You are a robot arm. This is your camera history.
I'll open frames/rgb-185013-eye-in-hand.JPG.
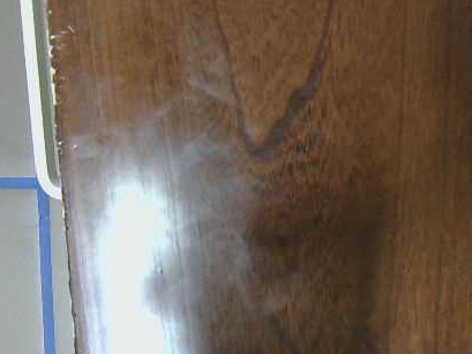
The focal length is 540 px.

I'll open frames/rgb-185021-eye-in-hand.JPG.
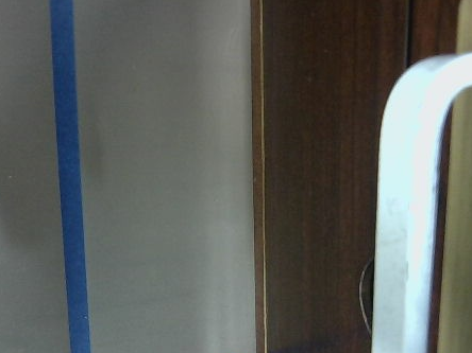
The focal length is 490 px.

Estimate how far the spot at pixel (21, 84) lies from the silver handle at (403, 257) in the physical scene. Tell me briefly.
Best guess: 18.2 cm.
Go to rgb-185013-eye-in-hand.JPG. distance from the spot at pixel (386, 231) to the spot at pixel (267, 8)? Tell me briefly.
It's about 12.3 cm.
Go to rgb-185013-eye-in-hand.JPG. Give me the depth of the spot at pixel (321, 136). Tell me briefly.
26.2 cm, roughly.
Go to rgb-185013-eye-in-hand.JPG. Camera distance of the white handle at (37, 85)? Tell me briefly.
I'd estimate 32.7 cm.
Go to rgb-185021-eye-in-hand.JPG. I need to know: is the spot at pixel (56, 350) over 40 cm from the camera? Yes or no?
No.
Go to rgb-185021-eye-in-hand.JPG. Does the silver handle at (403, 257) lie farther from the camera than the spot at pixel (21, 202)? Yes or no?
No.
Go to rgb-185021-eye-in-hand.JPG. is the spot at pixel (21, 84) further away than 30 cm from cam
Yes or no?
No.
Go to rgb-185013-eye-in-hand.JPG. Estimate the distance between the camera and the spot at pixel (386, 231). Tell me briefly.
The camera is 26.2 cm from the spot at pixel (386, 231).
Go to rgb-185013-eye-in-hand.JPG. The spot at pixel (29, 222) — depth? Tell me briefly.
It's 49.4 cm away.
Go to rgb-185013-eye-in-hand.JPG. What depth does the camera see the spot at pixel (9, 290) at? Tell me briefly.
Looks like 49.8 cm.
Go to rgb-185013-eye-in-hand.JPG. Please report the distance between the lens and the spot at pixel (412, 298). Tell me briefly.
Roughly 26.2 cm from the viewpoint.
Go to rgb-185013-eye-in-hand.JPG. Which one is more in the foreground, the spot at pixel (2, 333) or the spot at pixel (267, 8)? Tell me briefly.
Should be the spot at pixel (267, 8).
